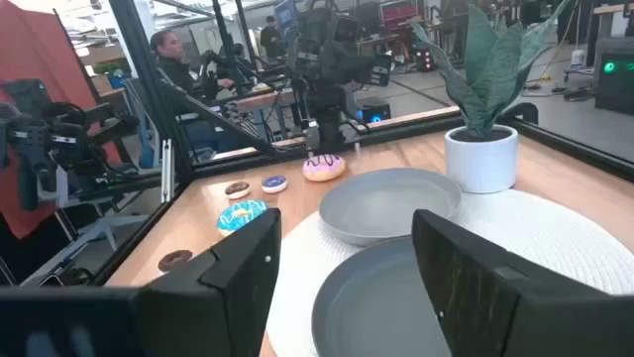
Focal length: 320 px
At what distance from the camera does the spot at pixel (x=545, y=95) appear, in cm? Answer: 342.2 cm.
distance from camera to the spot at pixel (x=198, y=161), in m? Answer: 0.840 m.
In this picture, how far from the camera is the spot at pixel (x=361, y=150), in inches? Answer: 28.8 in.
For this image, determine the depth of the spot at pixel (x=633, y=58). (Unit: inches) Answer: 101.7 in.
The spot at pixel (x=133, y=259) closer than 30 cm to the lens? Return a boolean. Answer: False
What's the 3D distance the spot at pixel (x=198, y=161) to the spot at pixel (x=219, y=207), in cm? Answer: 28.5 cm.
